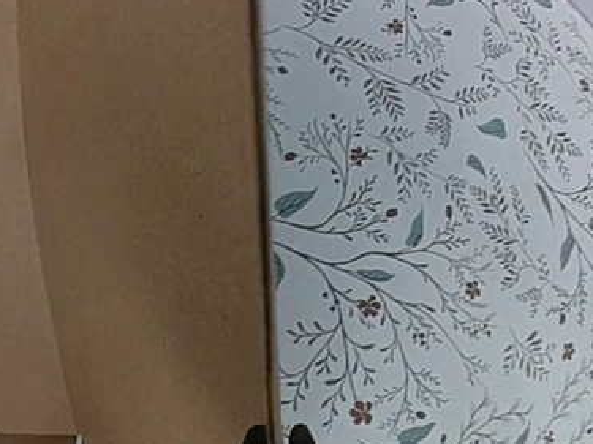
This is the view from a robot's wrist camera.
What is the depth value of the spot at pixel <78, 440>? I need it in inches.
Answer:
10.4 in.
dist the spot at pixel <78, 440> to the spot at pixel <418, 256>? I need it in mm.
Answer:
259 mm.
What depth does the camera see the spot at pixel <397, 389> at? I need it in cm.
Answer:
37.3 cm.
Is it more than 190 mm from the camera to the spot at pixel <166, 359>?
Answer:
No.
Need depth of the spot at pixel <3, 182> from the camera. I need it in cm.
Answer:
23.4 cm.
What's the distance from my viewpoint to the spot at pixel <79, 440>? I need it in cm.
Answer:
26.1 cm.
